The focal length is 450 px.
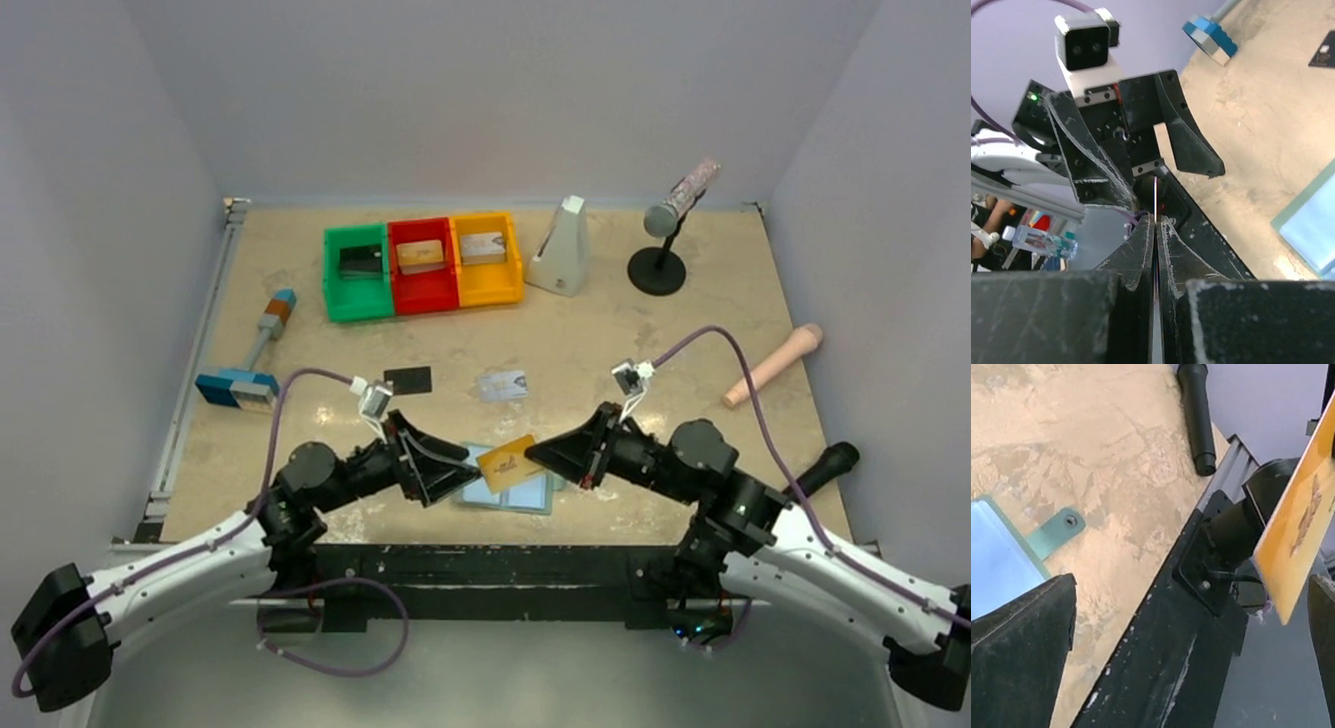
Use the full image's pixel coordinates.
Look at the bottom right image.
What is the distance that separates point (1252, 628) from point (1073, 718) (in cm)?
26.0

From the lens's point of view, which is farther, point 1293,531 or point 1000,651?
point 1293,531

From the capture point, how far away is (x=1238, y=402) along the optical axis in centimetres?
72.3

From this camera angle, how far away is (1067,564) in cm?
36.7

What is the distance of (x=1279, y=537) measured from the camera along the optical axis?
5.91 inches

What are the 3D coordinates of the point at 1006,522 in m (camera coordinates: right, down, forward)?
(-0.102, -0.017, 0.330)

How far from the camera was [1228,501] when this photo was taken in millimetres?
606

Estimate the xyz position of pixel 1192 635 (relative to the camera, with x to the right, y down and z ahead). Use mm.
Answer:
(38, 84, 429)

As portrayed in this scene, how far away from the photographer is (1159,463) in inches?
21.30

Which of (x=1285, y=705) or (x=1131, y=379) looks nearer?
(x=1285, y=705)

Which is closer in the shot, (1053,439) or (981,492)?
(981,492)

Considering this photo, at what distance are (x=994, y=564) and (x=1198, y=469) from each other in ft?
1.15

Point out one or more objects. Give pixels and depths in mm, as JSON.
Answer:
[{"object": "orange card", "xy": [1305, 509], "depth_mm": 164}]

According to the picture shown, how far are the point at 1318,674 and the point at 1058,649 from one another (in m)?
0.52

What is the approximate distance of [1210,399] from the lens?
73.6cm

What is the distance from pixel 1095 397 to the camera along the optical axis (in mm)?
503

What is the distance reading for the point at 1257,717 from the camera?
43.9 cm

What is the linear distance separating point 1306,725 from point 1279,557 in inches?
16.44
